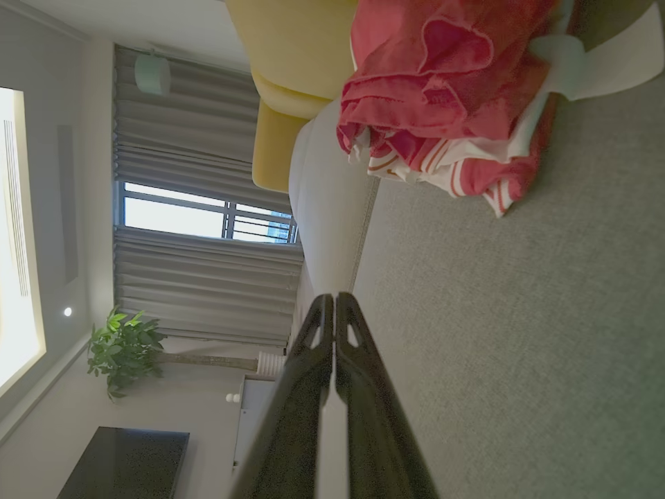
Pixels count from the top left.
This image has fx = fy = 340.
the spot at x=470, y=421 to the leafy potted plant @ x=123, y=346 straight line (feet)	12
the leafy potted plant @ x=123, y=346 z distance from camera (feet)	10
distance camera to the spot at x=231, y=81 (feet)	11
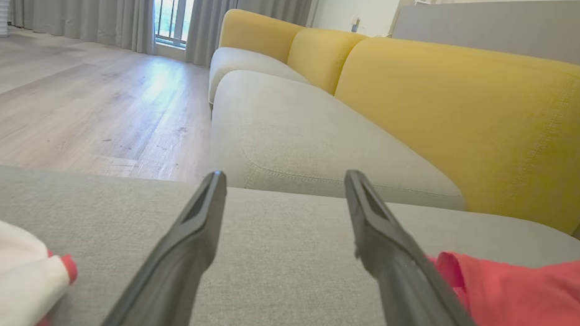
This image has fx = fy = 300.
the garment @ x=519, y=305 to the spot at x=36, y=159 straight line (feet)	4
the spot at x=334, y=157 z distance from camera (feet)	2
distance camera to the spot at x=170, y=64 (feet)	10
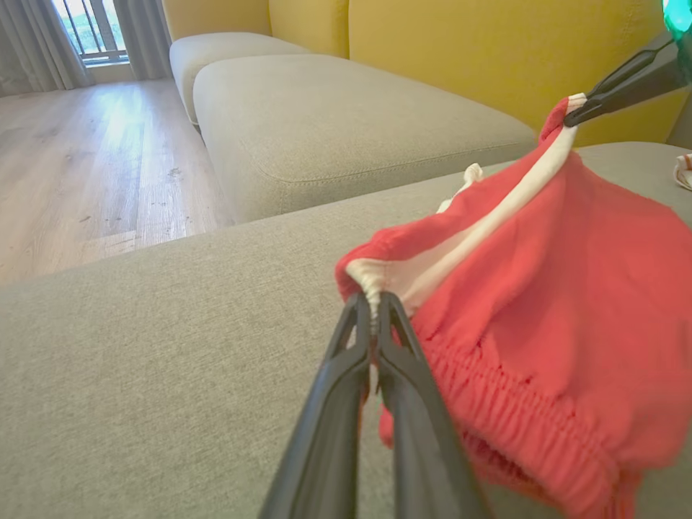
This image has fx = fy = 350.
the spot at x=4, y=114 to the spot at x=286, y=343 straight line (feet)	10
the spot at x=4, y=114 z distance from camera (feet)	7
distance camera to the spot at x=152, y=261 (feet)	1
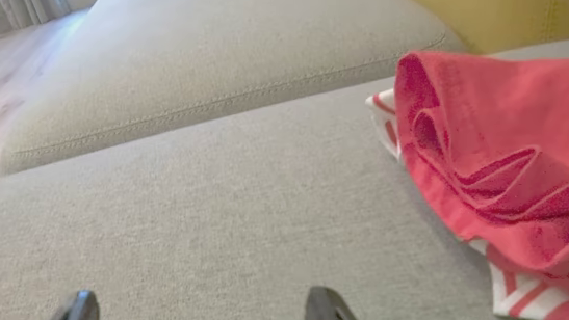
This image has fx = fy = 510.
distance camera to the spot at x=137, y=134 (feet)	2
